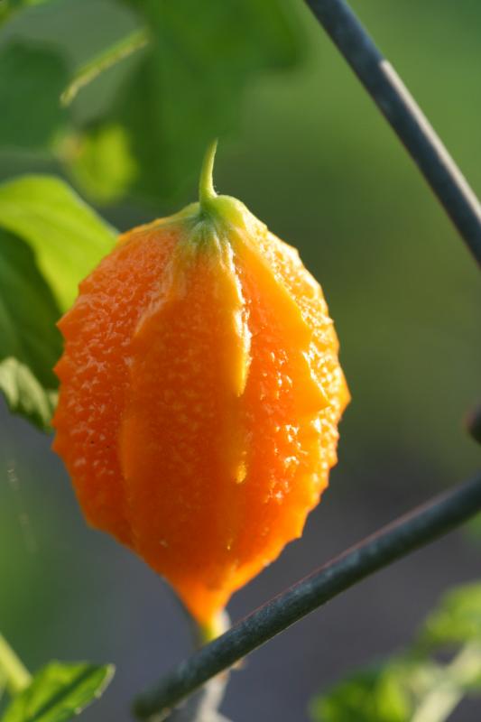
The distance between the lens and the plant stem at (104,63) is 25 centimetres.
The distance from the camera to the fruit stem at (208,176) is 22 centimetres.
The distance separating the blurred green leaf at (105,163) and the orange fruit at (201,397) is roughly 10 centimetres.
